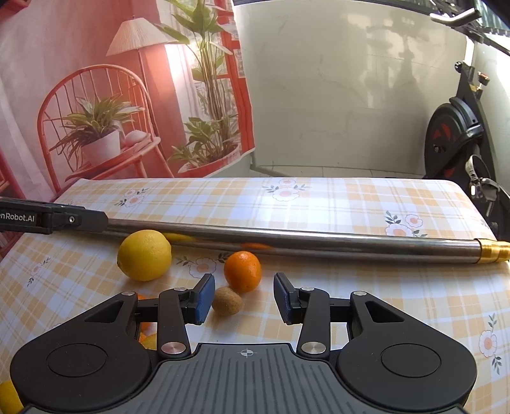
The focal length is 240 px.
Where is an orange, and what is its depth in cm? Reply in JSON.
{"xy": [241, 270], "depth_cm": 21.4}
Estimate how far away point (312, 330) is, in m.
0.07
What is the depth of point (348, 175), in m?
1.24
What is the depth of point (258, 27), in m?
0.89
